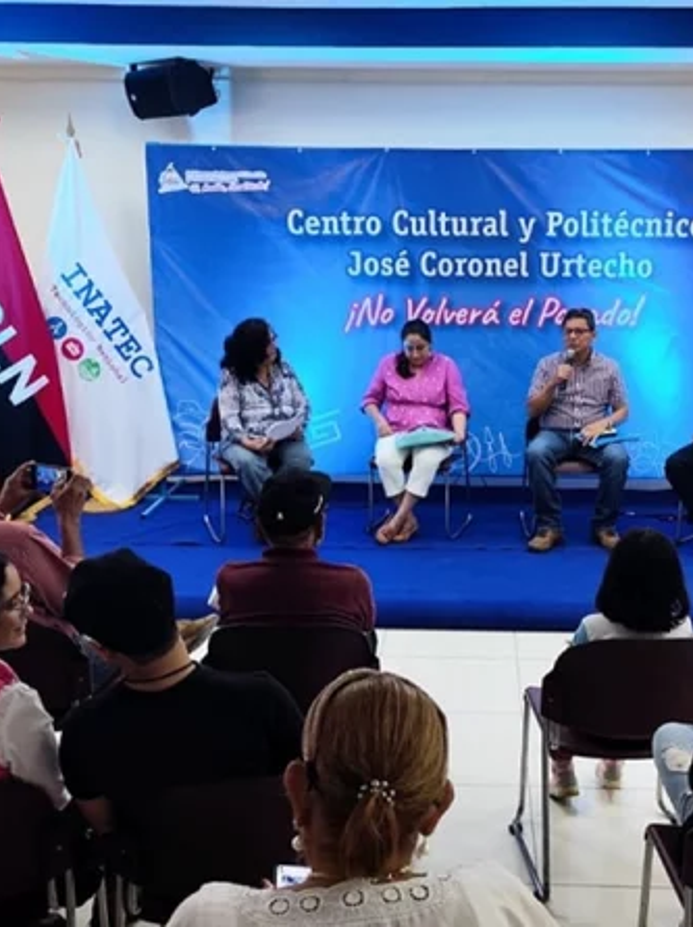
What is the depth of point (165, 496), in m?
5.916
